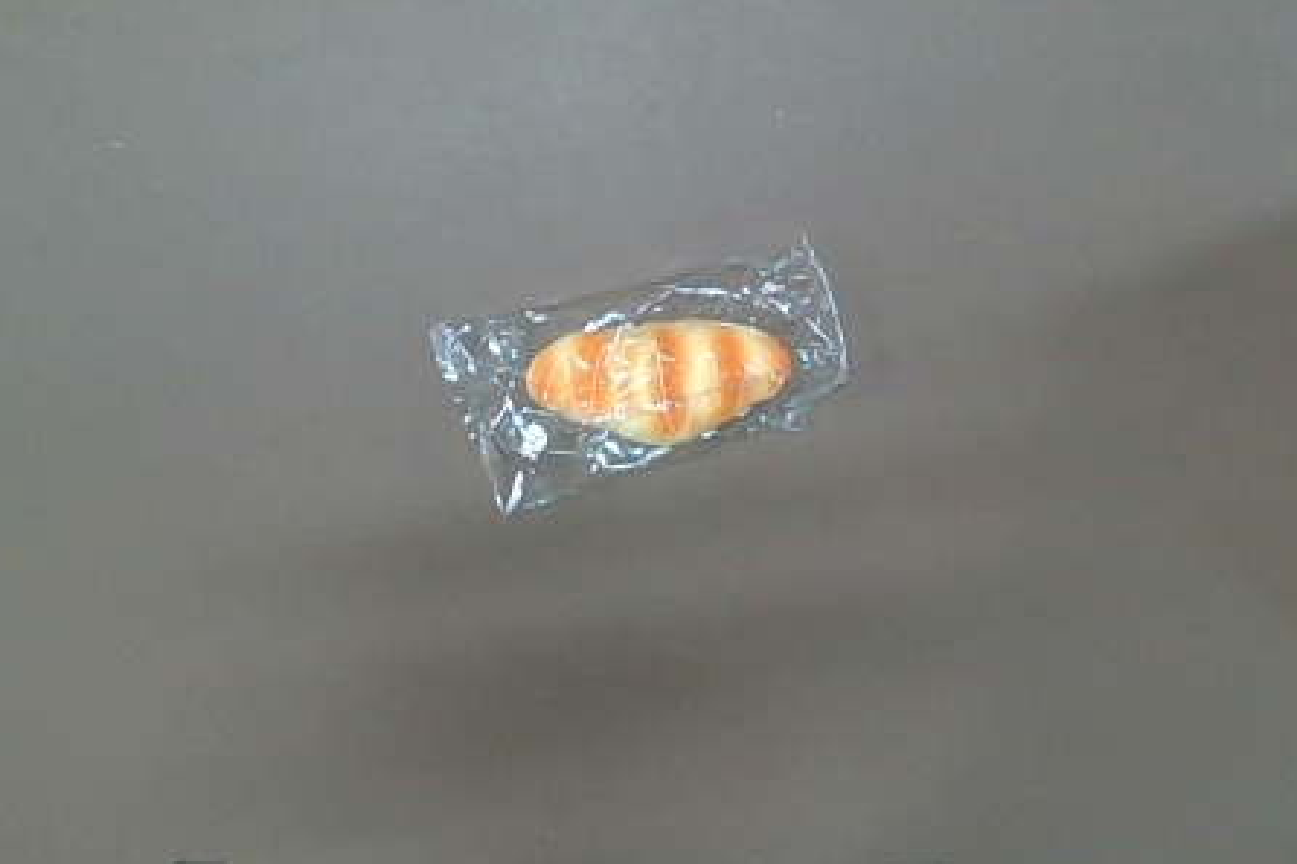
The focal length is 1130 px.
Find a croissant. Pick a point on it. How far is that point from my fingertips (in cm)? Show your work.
Where the fingertips would meet: pixel (552, 831), depth ≈ 16.3 cm
Croissant: pixel (658, 382), depth ≈ 55.6 cm
Forward = object depth − fingertip depth = 55.6 − 16.3 = 39.3 cm
Right of the fingertips ≈ 2.3 cm
Down from the fingertips ≈ -9.5 cm
Straight-line distance = √(forward² + right² + down²) = √(39.3² + 2.3² + (-9.5)²) = 40.5 cm
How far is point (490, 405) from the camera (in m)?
0.57
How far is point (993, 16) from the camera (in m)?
0.55
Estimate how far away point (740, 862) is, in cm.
63.8
